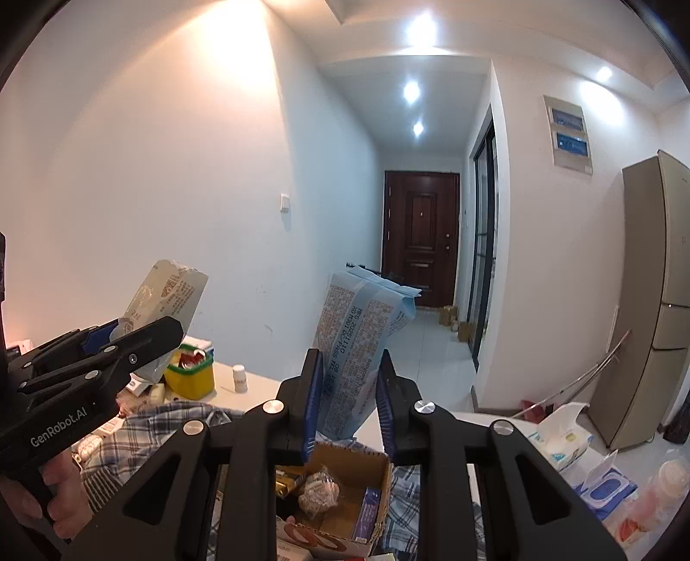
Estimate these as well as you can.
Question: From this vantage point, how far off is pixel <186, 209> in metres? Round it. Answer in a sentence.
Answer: Pixel <186, 209> sits about 0.8 m away.

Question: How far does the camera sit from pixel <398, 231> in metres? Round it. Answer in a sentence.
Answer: It's about 4.1 m away.

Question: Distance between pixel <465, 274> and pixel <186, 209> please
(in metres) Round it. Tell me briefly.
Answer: Somewhere around 3.3 m.

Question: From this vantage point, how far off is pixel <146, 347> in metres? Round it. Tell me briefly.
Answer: Somewhere near 0.1 m.

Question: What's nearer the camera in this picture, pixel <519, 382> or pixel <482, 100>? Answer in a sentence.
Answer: Pixel <519, 382> is nearer the lens.

